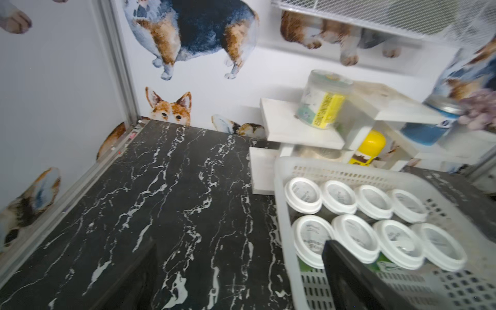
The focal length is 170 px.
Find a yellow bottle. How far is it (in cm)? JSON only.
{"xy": [372, 145], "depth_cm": 42.2}
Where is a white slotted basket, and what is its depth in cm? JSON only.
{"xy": [436, 289], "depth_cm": 30.8}
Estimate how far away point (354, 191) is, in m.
0.351
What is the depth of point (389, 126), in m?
0.419
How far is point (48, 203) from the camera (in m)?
0.339
